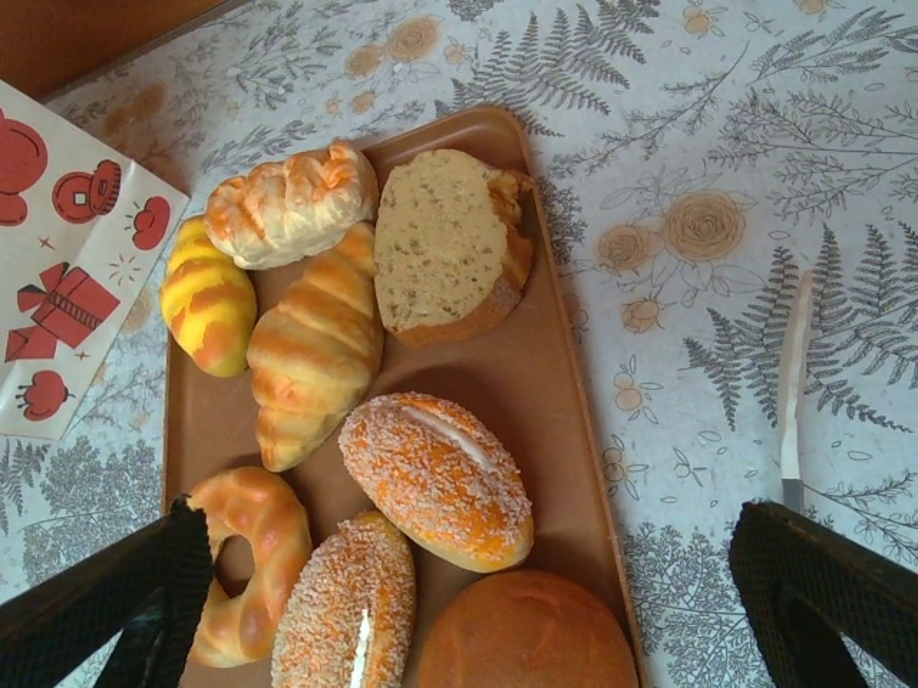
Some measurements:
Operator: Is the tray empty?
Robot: No, the tray is mostly full.
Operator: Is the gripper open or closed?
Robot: The gripper is open, with its two black fingers far apart.
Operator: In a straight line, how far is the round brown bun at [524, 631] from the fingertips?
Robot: Around 6.0 inches
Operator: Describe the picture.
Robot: A brown tray of assorted breads and pastries sits on a floral-patterned surface, with a thin knife-like object to the right and a white item with red designs to the left.
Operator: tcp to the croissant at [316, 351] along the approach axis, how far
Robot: Around 7.4 inches
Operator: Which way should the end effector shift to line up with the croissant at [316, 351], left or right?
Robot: Left
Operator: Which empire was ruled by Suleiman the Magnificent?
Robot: The Ottoman Empire
